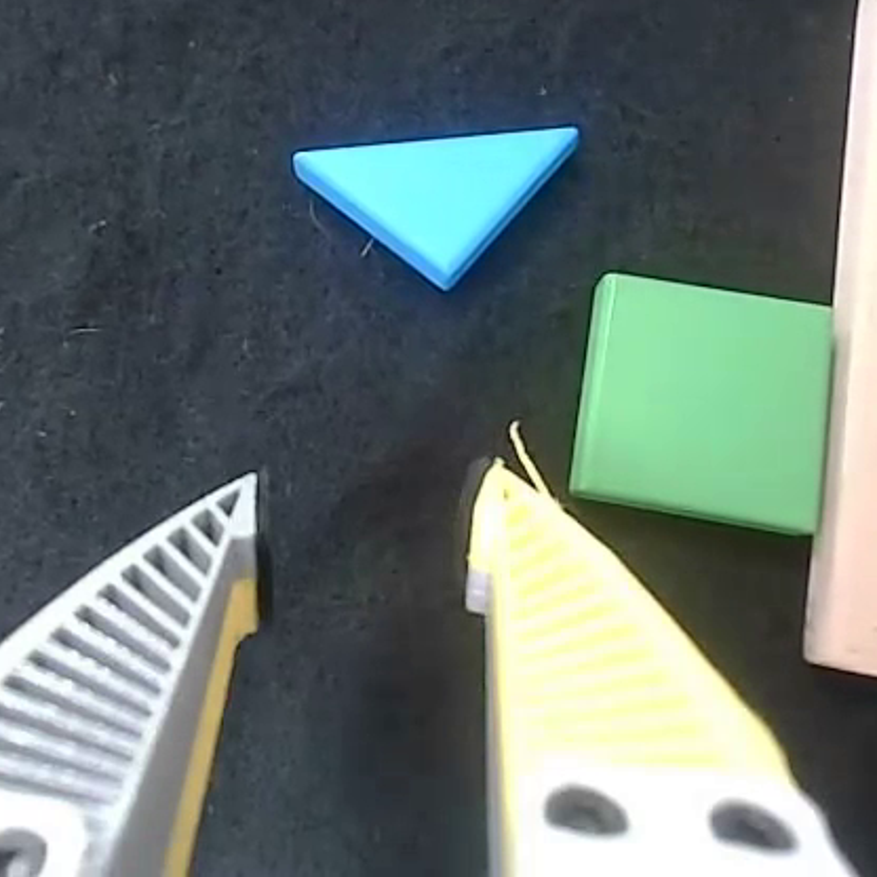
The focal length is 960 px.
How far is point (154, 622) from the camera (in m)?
0.102
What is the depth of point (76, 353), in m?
0.166
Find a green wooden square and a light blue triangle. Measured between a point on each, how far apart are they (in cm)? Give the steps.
Green wooden square: pixel (700, 399), depth ≈ 14.5 cm
Light blue triangle: pixel (445, 190), depth ≈ 15.9 cm
Offset across the image ≈ 5.0 cm
Depth offset = 15.9 − 14.5 = 1.4 cm
Total distance = √(offset across the image² + depth offset²) = √(5.0² + 1.4²) = 5.2 cm
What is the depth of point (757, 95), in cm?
16.5
